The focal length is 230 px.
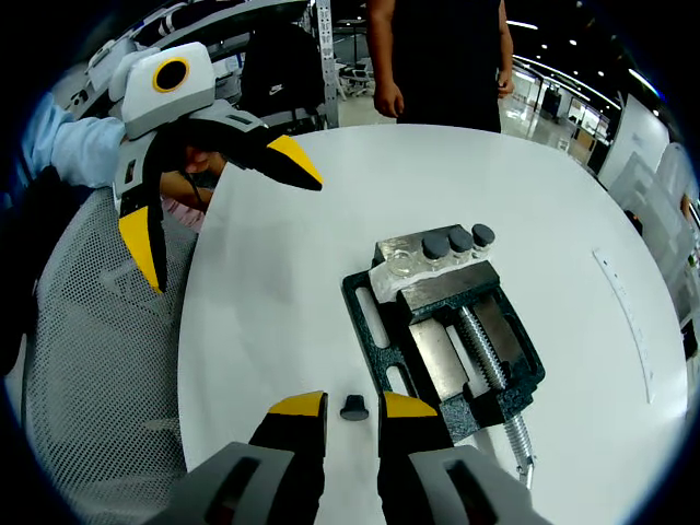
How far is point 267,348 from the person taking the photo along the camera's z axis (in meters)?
0.17

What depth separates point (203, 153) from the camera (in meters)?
0.15

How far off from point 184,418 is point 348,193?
11.96 inches

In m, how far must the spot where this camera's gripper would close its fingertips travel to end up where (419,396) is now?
0.05

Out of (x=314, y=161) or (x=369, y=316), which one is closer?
(x=369, y=316)

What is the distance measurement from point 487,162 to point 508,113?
3834mm

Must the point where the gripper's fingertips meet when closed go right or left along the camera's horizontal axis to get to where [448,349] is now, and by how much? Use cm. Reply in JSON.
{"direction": "right", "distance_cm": 6.0}

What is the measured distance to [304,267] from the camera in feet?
0.70

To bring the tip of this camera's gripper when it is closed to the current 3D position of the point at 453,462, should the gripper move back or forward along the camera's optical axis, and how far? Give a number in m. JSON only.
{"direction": "back", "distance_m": 0.081}

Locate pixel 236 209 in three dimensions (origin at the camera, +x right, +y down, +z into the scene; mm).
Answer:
(-157, -93, 275)

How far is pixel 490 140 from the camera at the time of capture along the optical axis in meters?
0.42

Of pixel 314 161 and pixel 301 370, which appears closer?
pixel 301 370

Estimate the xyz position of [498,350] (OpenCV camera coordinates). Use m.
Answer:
(0.102, 0.051, 0.133)

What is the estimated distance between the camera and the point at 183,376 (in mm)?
152

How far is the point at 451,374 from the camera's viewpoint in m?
0.13

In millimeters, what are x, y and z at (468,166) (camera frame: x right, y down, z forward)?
(197, -190, 324)

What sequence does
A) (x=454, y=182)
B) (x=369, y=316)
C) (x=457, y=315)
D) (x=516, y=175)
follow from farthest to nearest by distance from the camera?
(x=516, y=175), (x=454, y=182), (x=369, y=316), (x=457, y=315)

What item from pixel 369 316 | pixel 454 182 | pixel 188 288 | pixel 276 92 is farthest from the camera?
pixel 276 92

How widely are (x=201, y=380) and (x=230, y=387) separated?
0.03 meters

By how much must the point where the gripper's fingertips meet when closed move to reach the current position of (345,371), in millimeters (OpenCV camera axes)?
(-10, 6, 33)

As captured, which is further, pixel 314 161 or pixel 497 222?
pixel 314 161

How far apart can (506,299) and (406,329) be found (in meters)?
0.11

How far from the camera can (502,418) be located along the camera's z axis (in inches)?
3.69

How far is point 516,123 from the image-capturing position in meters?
2.22

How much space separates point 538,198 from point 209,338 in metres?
0.50

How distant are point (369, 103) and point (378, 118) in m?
0.90

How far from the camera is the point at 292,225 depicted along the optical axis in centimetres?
24.8
